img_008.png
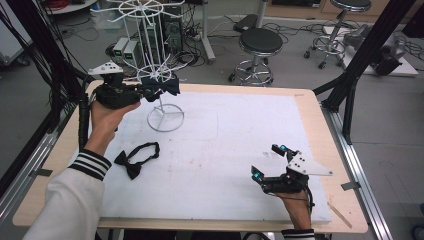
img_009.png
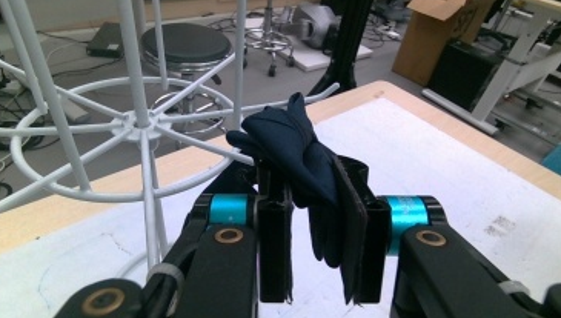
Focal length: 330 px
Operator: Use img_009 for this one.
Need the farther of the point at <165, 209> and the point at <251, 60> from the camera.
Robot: the point at <251, 60>
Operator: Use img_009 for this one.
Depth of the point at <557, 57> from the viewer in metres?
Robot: around 2.12 metres
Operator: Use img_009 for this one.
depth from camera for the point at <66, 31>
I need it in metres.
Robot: around 2.16 metres
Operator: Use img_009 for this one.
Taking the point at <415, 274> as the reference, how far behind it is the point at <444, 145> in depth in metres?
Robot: around 0.50 metres
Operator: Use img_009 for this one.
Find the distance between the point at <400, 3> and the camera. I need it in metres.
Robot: around 3.36 metres
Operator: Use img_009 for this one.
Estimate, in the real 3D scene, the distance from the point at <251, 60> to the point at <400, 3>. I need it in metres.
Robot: around 2.01 metres
